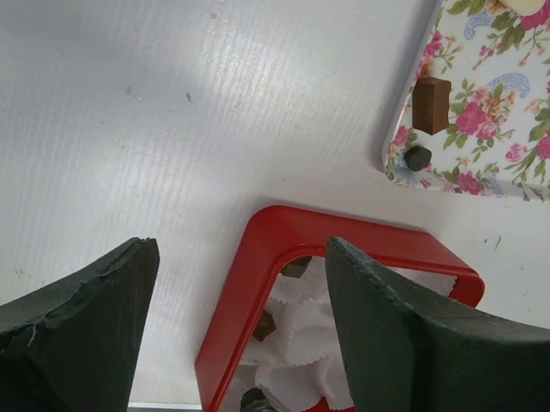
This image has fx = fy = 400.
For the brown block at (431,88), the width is 2.3 cm.
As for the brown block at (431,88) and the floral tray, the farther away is the floral tray.
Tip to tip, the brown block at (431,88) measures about 3.7 cm.
